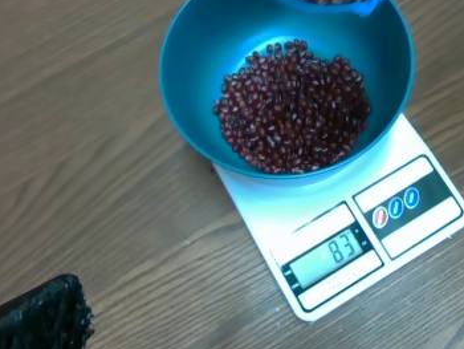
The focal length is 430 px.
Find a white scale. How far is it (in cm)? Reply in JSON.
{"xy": [344, 224], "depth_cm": 32.4}
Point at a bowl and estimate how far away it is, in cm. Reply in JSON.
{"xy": [232, 20], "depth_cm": 32.8}
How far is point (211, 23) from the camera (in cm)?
31.7
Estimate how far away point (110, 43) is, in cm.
41.8
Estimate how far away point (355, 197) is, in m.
0.329
